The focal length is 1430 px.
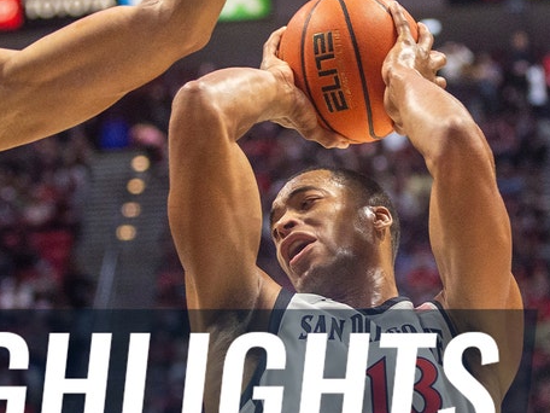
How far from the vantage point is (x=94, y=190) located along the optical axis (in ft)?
58.5

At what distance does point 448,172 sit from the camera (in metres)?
3.41

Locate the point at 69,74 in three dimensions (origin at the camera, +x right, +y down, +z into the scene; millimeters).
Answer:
(-418, -269, 2887)

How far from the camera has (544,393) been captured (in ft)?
44.6

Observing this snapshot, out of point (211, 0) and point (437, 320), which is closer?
point (211, 0)

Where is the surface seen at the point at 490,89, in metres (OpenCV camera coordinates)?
(2.65, -1.43, 17.70)

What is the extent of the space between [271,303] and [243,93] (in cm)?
52

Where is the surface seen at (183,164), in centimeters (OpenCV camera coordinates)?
(-22, -10, 343)

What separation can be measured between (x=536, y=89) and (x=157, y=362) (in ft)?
23.3

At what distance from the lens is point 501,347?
349cm

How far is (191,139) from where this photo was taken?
3.41m

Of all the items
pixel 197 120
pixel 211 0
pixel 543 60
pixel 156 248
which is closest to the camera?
pixel 211 0

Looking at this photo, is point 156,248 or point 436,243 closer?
point 436,243

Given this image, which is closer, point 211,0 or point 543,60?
point 211,0

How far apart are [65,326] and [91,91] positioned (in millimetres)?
11732

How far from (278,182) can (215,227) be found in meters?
12.9

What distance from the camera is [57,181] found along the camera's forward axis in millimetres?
17610

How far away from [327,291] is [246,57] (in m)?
19.3

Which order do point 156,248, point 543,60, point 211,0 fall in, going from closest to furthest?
point 211,0, point 156,248, point 543,60

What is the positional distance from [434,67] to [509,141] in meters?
13.7

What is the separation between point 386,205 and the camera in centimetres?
385

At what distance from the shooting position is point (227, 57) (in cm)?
2273

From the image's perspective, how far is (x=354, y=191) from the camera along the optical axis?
3.80 meters
